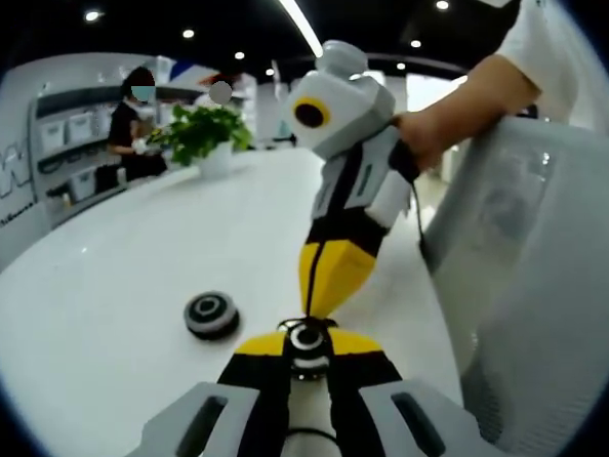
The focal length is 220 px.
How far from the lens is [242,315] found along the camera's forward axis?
0.163m

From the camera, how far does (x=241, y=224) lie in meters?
0.332

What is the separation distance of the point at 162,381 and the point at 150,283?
5.22 inches

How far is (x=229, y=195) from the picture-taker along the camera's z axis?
0.505 meters

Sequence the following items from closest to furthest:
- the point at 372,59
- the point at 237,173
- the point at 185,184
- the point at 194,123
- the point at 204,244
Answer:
the point at 204,244
the point at 194,123
the point at 185,184
the point at 237,173
the point at 372,59

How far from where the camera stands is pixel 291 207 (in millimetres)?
393

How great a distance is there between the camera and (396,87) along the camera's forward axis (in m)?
4.027

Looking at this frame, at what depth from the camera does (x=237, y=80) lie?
3576mm

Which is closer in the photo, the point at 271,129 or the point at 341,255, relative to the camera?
the point at 341,255

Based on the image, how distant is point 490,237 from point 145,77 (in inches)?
114.52

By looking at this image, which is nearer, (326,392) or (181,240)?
(326,392)

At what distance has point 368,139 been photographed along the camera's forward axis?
0.477 ft

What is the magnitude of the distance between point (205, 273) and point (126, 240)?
0.234m

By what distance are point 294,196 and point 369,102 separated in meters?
0.341

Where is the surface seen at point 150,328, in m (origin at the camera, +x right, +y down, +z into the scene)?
(-0.133, 0.086, 0.139)

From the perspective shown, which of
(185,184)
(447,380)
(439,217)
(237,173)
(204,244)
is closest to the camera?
(447,380)

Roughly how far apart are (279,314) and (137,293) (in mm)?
161

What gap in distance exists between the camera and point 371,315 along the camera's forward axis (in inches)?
6.17

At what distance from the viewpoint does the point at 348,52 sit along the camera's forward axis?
0.379 ft

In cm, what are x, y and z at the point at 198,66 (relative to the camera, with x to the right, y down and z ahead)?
(-185.3, -287.2, 271.4)

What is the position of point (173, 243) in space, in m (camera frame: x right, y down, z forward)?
(-0.194, 0.022, 0.283)

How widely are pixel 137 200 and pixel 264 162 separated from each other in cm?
60.8

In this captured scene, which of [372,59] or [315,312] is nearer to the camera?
[315,312]
